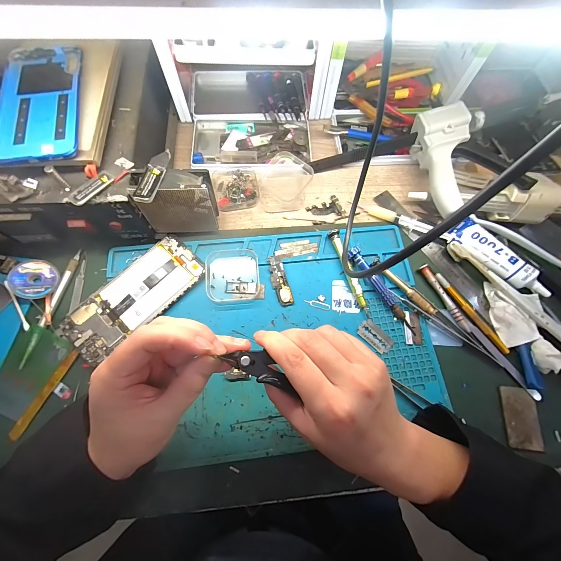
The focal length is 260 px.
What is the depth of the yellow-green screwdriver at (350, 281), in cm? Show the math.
Edges: (332, 230), (367, 317)
Actual span parallel to the image plane ≈ 11.8 cm
Apparent span = √((367 - 332)² + (317 - 230)²) = 94 px
Depth = focal length · actual span / apparent span = 260 · 11.8 / 94 = 32.6 cm
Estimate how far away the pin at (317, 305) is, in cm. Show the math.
Edges: (303, 301), (330, 308)
Actual span parallel to the image plane ≈ 3.4 cm
Apparent span = √((330 - 303)² + (308 - 301)²) = 28 px
Depth = focal length · actual span / apparent span = 260 · 3.4 / 28 = 31.6 cm
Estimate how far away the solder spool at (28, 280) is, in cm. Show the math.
Edges: (5, 280), (59, 280)
Actual span parallel to the image plane ≈ 6.4 cm
Apparent span = 59 - 5 = 54 px
Depth = focal length · actual span / apparent span = 260 · 6.4 / 54 = 30.8 cm
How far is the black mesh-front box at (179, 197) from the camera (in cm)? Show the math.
Edges: (131, 200), (216, 200)
Actual span parallel to the image plane ≈ 10.0 cm
Apparent span = 216 - 131 = 85 px
Depth = focal length · actual span / apparent span = 260 · 10.0 / 85 = 30.6 cm
